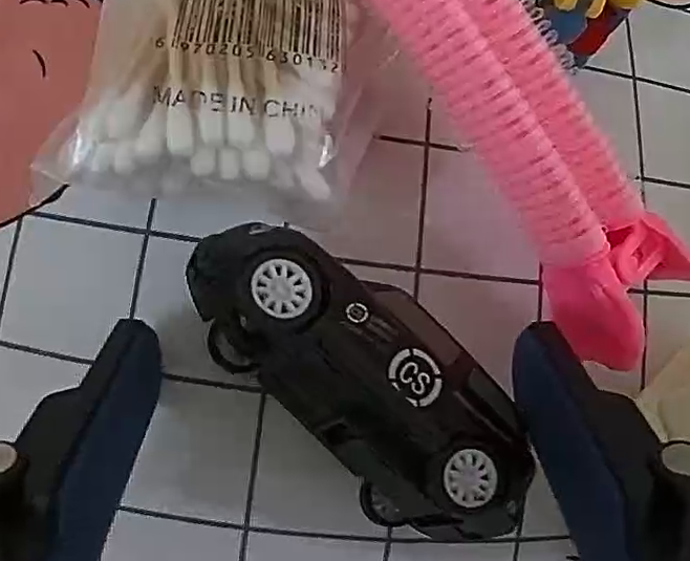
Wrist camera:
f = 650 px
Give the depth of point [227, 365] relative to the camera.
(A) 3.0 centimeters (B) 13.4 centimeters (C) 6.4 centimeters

(B) 13.4 centimeters

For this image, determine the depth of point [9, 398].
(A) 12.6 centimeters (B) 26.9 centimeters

(A) 12.6 centimeters

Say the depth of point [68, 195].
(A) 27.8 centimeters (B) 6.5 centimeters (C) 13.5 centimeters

(C) 13.5 centimeters

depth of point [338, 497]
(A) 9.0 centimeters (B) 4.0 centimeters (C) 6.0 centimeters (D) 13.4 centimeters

(D) 13.4 centimeters

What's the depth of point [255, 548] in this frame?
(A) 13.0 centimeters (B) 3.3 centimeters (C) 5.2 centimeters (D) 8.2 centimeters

(A) 13.0 centimeters

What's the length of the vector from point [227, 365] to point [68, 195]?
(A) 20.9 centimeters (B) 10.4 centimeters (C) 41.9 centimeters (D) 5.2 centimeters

(D) 5.2 centimeters

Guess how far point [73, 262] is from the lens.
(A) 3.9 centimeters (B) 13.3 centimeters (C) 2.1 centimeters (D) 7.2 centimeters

(B) 13.3 centimeters

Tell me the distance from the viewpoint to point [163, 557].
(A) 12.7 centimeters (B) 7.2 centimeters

(A) 12.7 centimeters

